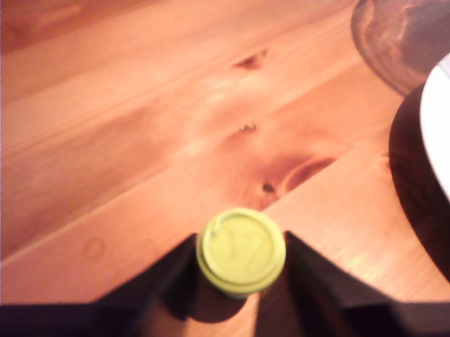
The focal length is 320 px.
### The green coffee capsule width?
about 2.9 cm

